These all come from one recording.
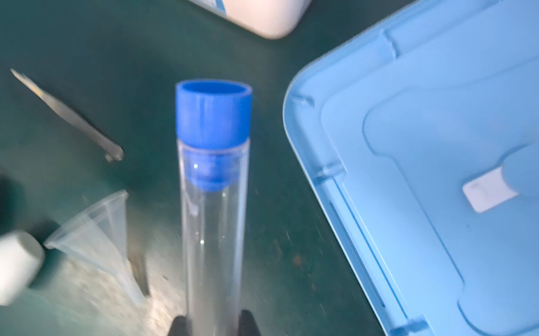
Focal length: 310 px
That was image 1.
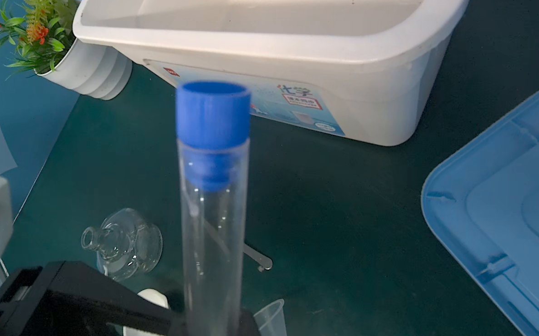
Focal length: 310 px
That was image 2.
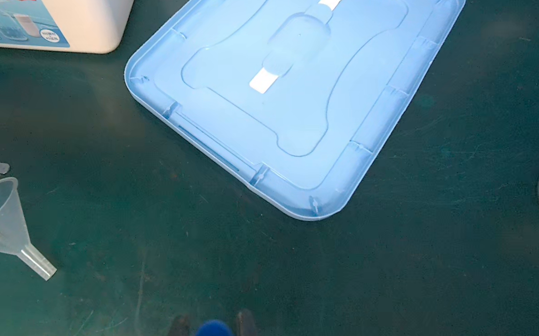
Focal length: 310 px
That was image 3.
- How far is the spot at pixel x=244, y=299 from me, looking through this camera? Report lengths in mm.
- about 240 mm
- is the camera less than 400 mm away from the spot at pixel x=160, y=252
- yes
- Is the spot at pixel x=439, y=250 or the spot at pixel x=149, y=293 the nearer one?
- the spot at pixel x=149, y=293
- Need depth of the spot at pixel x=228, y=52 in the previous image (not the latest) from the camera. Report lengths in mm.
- about 178 mm
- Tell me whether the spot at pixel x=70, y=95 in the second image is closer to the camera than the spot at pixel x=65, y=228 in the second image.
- no
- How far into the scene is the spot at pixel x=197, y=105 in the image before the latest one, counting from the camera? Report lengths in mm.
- about 59 mm
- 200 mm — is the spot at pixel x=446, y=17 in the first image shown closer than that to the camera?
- no
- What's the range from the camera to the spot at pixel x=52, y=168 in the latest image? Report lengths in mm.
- about 252 mm
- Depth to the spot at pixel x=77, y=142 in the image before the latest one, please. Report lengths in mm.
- about 502 mm
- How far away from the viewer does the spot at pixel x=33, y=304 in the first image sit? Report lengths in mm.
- about 226 mm
